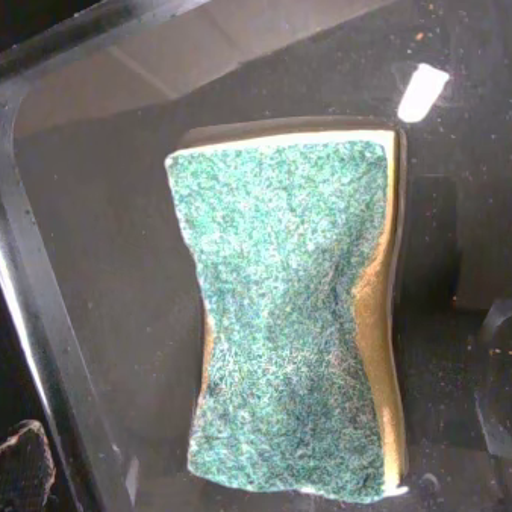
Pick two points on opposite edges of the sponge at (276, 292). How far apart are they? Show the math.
True size ~ 8.6 cm
Edges: (276, 146), (276, 490)
Size in the image = 490 - 146 = 344 px
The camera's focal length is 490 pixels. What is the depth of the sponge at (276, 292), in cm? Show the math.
Depth = focal length * true size / size in the image = 490 * 8.6 / 344 = 12.2 cm
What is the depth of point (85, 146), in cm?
15.4
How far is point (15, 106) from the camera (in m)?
0.158
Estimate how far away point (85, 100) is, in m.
0.152
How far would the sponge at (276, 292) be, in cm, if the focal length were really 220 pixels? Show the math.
Depth = focal length * true size / size in the image = 220 * 8.6 / 344 = 5.5 cm
